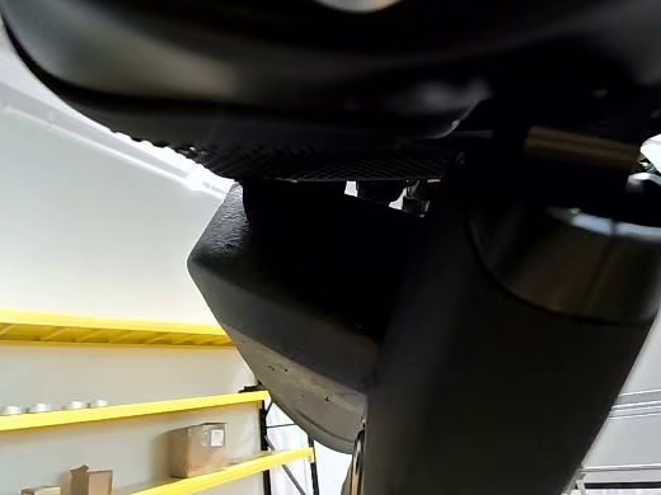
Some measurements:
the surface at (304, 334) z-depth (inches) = 3.8
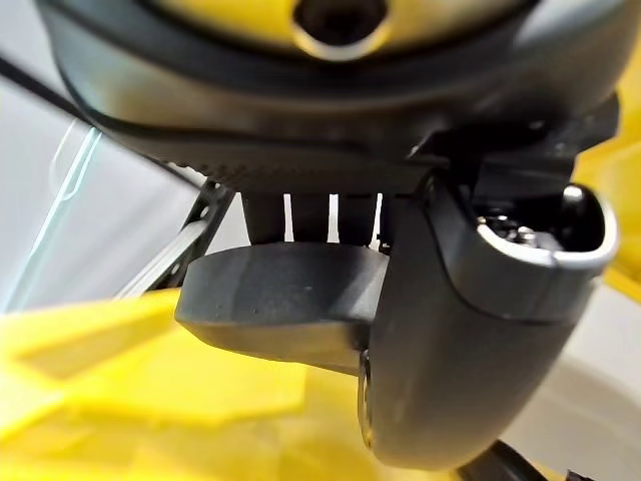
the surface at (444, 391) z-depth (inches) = 2.8
